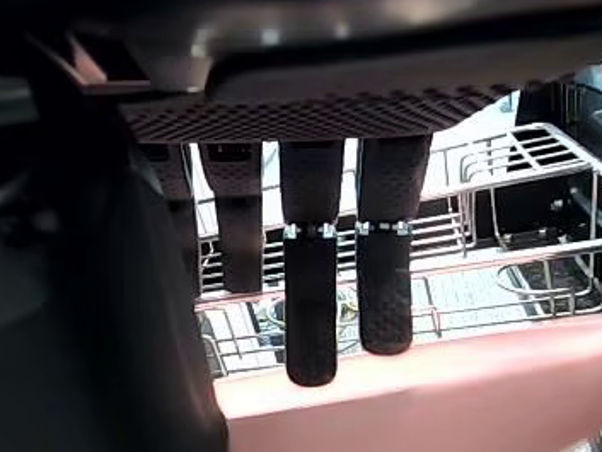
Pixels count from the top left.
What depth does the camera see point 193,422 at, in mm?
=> 65 mm.
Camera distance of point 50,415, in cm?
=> 5.1 cm.
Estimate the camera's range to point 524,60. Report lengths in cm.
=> 6.7 cm.
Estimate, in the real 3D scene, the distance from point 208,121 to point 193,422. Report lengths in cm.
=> 4.2 cm.
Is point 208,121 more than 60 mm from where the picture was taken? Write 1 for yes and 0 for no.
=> 1
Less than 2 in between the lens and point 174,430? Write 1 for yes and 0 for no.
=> 0
